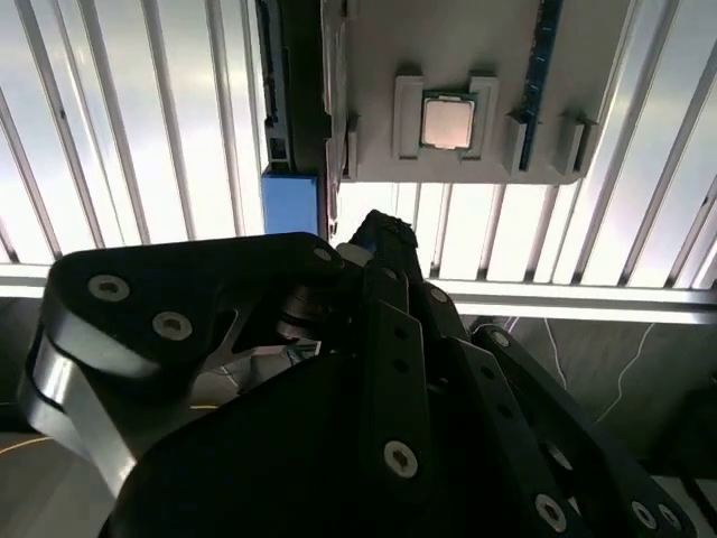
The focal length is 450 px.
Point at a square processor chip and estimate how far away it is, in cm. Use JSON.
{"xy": [446, 129], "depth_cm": 29.3}
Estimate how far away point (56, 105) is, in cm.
31.3
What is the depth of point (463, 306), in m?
0.39
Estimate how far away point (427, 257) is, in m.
0.37
